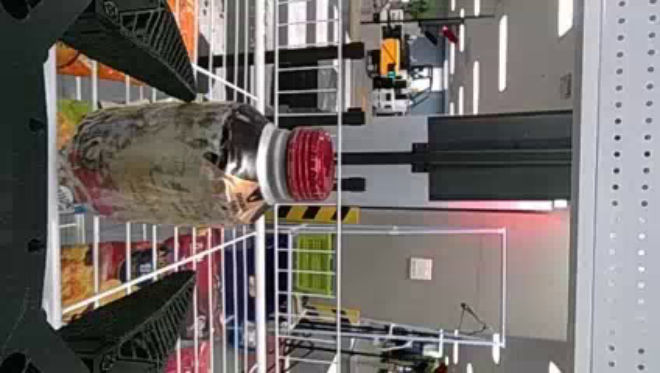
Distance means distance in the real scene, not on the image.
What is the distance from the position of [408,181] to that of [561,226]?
2.737ft

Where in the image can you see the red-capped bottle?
(164, 163)

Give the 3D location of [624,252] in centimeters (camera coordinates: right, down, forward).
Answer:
(28.7, 6.6, 32.5)

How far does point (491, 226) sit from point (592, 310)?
5.402ft

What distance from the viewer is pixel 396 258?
196.6 centimetres

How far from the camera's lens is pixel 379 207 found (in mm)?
2055

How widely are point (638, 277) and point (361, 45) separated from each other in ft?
4.572

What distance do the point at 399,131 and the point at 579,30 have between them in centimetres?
164.4

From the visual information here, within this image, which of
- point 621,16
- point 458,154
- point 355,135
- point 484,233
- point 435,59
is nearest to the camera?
point 621,16

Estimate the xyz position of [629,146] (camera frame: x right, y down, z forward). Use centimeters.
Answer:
(28.8, -3.7, 32.1)

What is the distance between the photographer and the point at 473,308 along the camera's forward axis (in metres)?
1.845

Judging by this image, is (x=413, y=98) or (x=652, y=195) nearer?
(x=652, y=195)

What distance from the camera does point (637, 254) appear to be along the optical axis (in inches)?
12.71

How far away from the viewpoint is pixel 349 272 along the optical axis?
2.031 meters

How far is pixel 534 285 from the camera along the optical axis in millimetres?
1806

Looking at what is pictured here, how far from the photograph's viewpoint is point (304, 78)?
207.5cm

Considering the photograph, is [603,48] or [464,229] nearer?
[603,48]

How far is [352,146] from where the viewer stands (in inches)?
79.45
